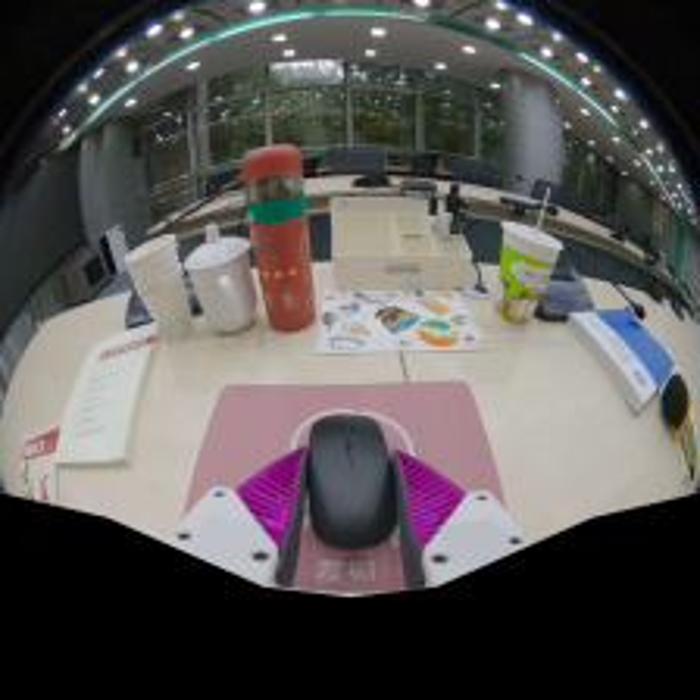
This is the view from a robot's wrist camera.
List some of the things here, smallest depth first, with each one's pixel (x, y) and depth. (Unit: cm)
1. red bottle: [273, 176], 22.4 cm
2. pink mouse pad: [439, 423], 23.4 cm
3. white paper cup: [142, 254], 24.8 cm
4. green drink cup: [529, 257], 26.6 cm
5. white paper cup: [164, 264], 27.0 cm
6. white lidded mug: [220, 270], 27.6 cm
7. white paper cup: [173, 276], 29.1 cm
8. white paper cup: [170, 307], 30.8 cm
9. sticker sheet: [351, 320], 35.7 cm
10. beige storage box: [376, 242], 41.7 cm

